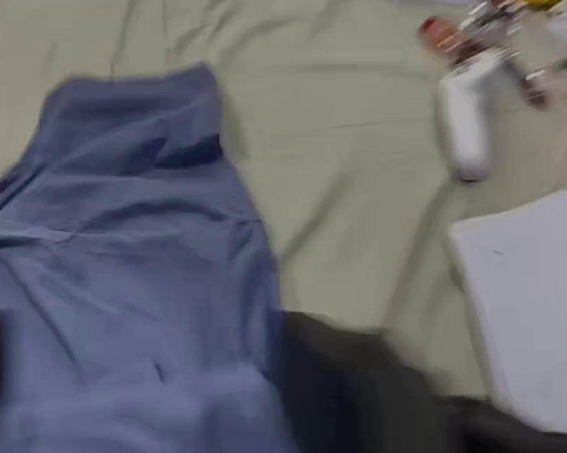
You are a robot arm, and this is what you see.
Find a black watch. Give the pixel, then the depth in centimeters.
black watch not visible
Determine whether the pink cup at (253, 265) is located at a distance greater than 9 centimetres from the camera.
not in frame
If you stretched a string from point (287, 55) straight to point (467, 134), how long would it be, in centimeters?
18.3
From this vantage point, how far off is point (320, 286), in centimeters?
25.0
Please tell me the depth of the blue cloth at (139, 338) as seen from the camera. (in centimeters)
21.6
